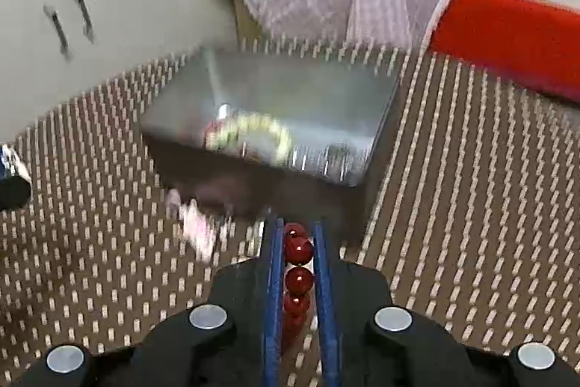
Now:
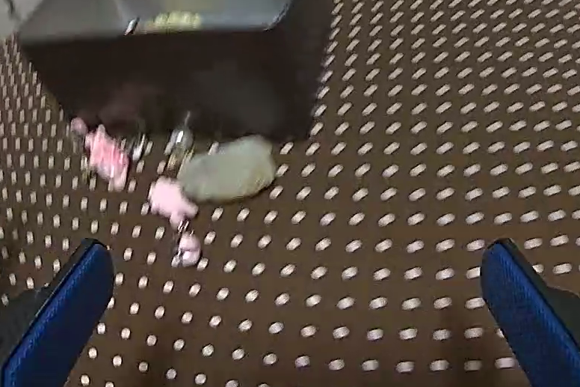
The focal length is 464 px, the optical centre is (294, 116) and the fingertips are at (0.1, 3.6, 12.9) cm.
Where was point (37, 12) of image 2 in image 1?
[154, 98]
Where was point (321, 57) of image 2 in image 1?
[384, 170]
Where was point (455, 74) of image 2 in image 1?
[481, 204]
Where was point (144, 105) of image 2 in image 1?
[234, 194]
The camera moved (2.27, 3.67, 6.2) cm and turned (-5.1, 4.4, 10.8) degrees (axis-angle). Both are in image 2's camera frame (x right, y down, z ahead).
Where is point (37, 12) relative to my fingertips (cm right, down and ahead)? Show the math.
Same point in image 1: (154, 98)
Lens distortion: too large to triangulate
Depth by eye ≈ 21.1 cm
Right of the camera ≈ -13.4 cm
Down from the camera ≈ -5.4 cm
Offset = (right, down, depth) − fingertips = (-13.4, -5.4, 21.1) − (0.1, 3.6, 12.9) = (-13.5, -9.0, 8.2) cm
Would closing now pinch that exact spot? no
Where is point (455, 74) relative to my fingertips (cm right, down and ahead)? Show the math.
Same point in image 1: (481, 204)
Lens distortion: too large to triangulate
Depth by eye ≈ 22.8 cm
Right of the camera ≈ 8.3 cm
Down from the camera ≈ -2.1 cm
Offset = (right, down, depth) − fingertips = (8.3, -2.1, 22.8) − (0.1, 3.6, 12.9) = (8.2, -5.7, 9.9) cm
Would closing now pinch that exact spot? no
